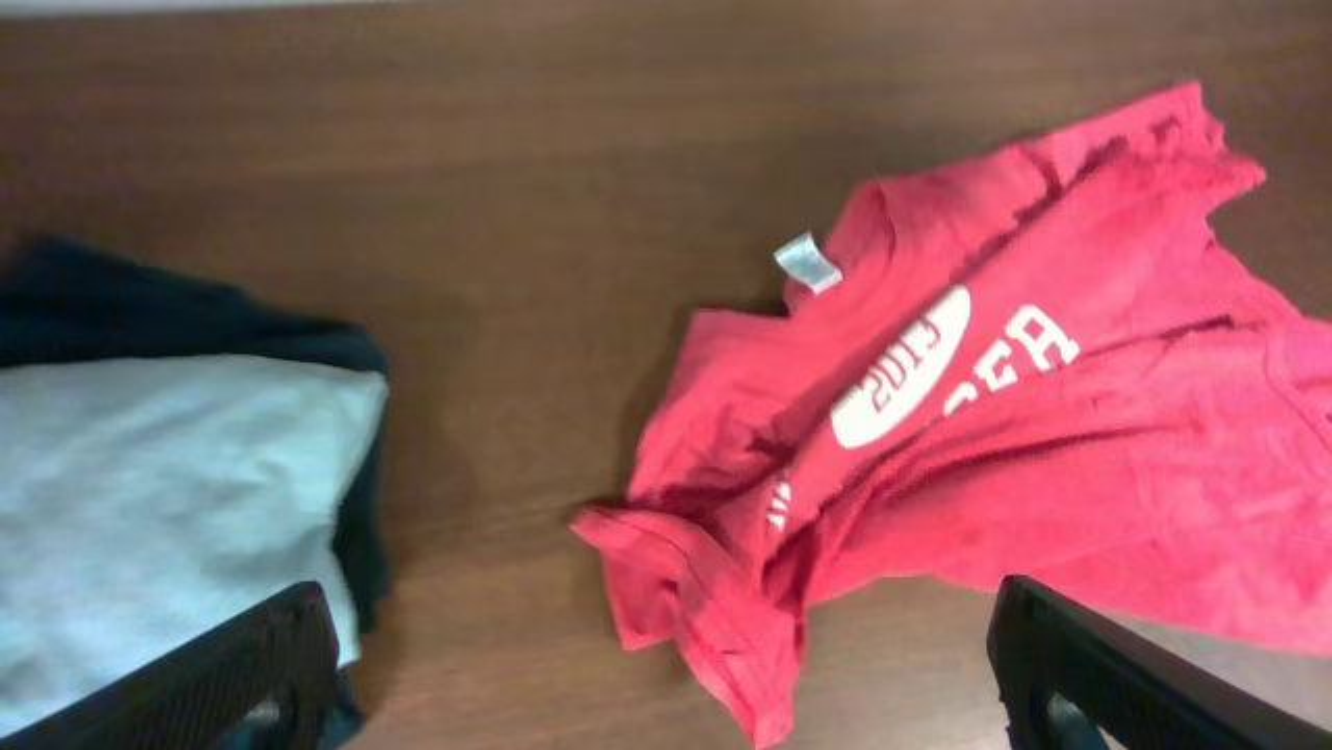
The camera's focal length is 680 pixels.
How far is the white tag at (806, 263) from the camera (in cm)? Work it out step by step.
True span ~ 4.0 cm
Edge pixels: (789, 243), (826, 288)
Span in pixels = sqrt((826 - 789)**2 + (288 - 243)**2) = 58 px
Distance = focal length * true span / span in pixels = 680 * 4.0 / 58 = 46.9 cm
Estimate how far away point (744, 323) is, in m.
0.438
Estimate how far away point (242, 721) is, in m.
0.077
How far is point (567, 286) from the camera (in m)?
0.455
